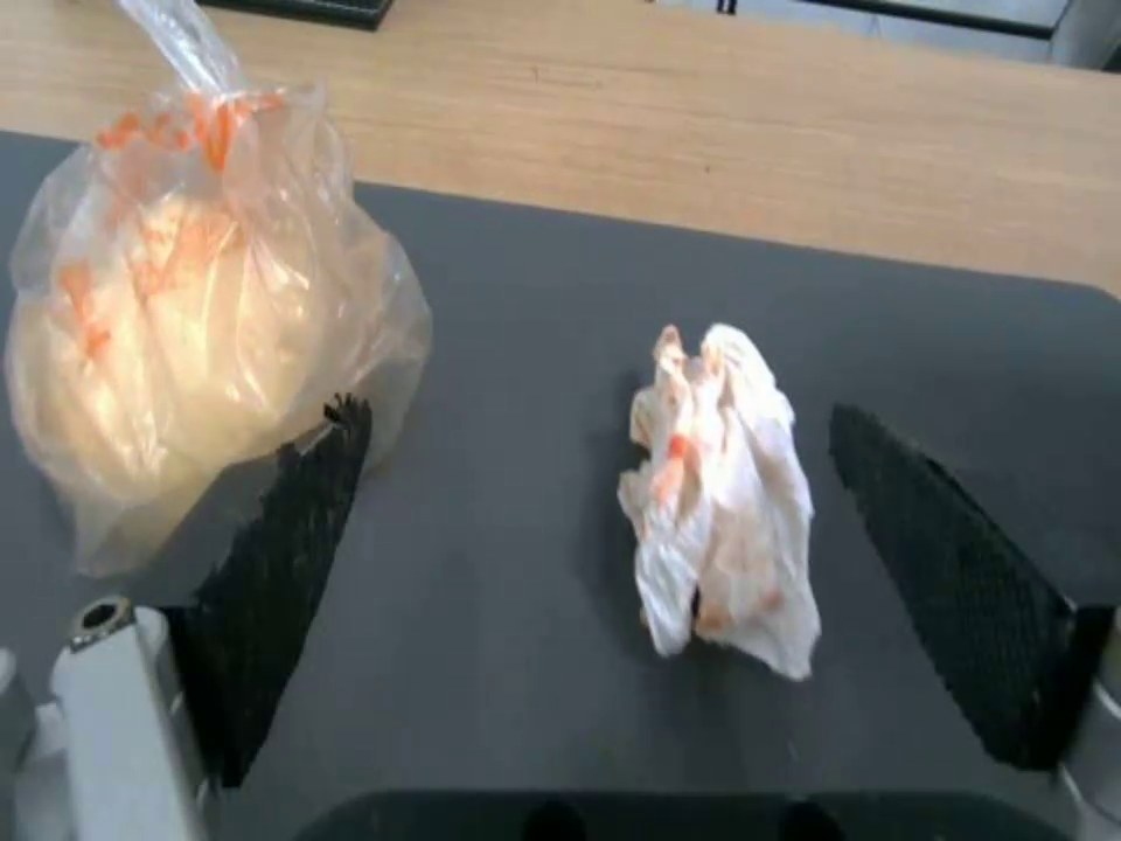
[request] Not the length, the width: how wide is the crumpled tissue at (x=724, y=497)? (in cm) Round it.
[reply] Approximately 4 centimetres.
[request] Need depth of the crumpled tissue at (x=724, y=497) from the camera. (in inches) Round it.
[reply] It's about 5 inches away.
